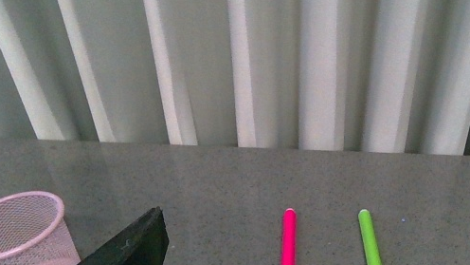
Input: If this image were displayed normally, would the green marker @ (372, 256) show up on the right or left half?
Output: Right.
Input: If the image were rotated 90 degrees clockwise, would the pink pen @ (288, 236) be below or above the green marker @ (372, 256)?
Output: Above.
